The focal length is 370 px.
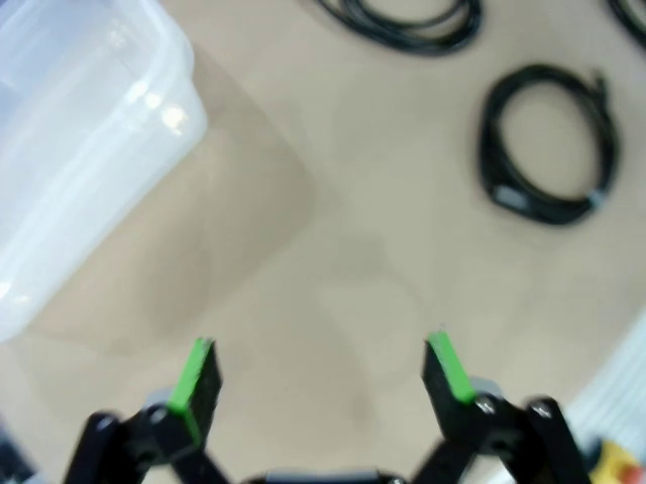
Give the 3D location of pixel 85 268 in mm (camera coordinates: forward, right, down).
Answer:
(271, -205, 18)

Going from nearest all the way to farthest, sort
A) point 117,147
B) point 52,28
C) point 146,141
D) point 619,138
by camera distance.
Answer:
point 117,147 < point 146,141 < point 52,28 < point 619,138

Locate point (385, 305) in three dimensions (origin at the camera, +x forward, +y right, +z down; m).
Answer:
(0.263, 0.046, 0.041)

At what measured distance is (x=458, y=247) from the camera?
26.1 cm

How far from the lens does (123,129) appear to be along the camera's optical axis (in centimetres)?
16.0

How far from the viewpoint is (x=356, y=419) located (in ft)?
0.86

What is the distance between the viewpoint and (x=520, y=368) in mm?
258

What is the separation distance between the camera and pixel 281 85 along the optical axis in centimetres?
27.0

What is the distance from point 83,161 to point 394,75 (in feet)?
0.76

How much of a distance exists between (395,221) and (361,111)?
0.09 metres

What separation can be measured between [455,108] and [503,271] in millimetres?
134

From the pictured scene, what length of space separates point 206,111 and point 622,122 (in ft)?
1.28

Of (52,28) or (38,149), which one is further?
(38,149)

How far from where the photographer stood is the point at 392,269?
0.863ft

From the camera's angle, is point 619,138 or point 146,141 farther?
point 619,138

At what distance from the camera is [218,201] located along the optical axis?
269mm

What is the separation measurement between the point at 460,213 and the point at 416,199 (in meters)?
0.04

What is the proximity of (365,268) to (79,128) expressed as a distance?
27.8 centimetres

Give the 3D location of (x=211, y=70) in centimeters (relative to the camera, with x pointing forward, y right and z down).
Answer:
(27.3, -9.3, -15.0)

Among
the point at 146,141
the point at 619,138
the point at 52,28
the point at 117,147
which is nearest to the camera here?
the point at 117,147

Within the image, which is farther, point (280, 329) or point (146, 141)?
point (280, 329)

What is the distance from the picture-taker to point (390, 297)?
0.26 metres

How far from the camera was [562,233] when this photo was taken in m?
0.26
